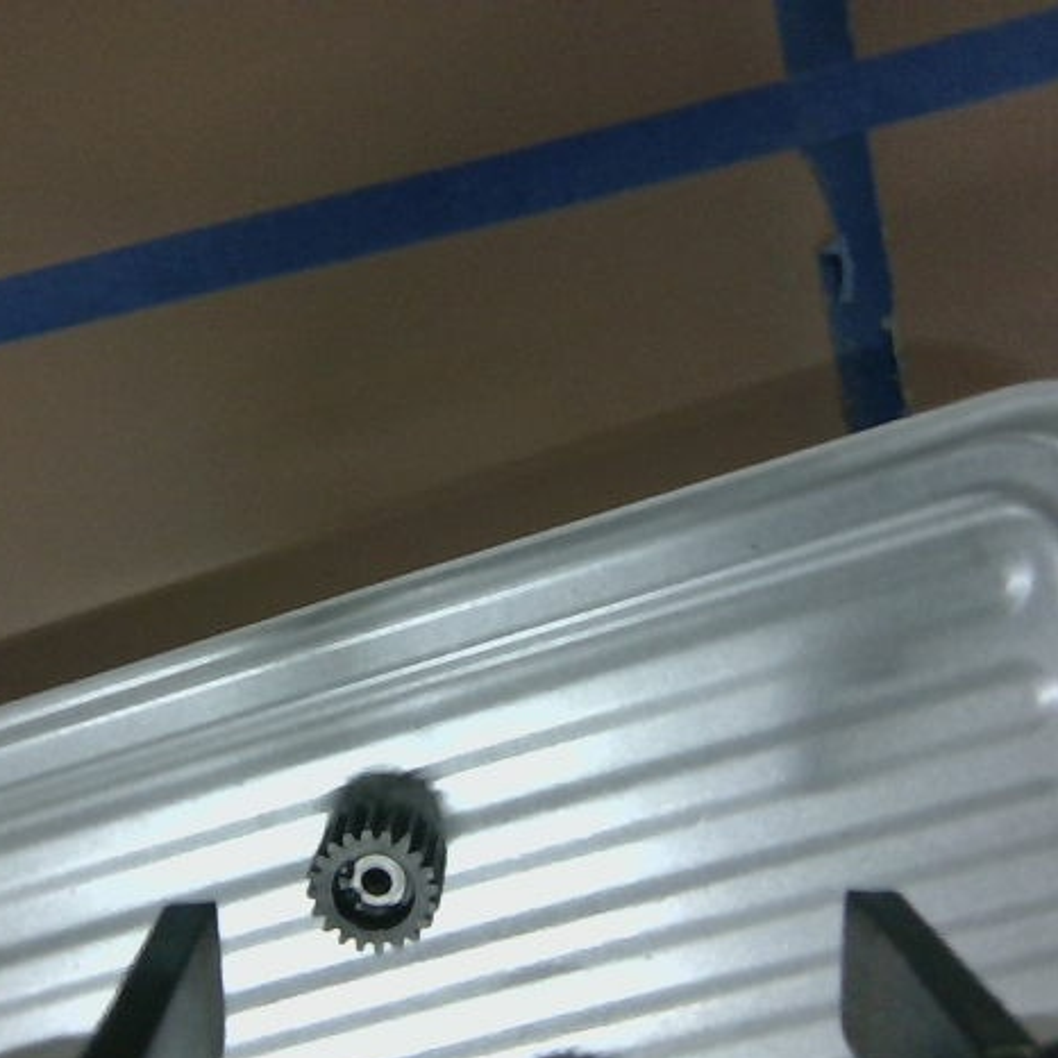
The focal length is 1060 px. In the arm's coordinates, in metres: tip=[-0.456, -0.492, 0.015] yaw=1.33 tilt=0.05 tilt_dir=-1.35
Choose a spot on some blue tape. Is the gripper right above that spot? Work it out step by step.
Blue tape: pixel (843, 101)
Going straight down, the gripper lands at: (523, 876)
Offset right in the picture ≈ 0.048 m
Offset up in the picture ≈ 0.123 m
Picture right, in the arm's axes = (cos(yaw), sin(yaw)) = (cos(1.33), sin(1.33)) = (0.238, 0.971)
Picture up, in the arm's axes = (-sin(yaw), cos(yaw)) = (-0.971, 0.238)
Move = offset right × picture right + offset up × picture up = 0.048 × (0.238, 0.971) + 0.123 × (-0.971, 0.238) = (-0.108, 0.076) m
Target = tip + move = (-0.456, -0.492) + (-0.108, 0.076) = (-0.564, -0.416) m
Distance to move = √((-0.108)² + 0.076²) = 0.132 m
Lined up (within 0.02 m)? 0.132 ≥ 0.02, so no
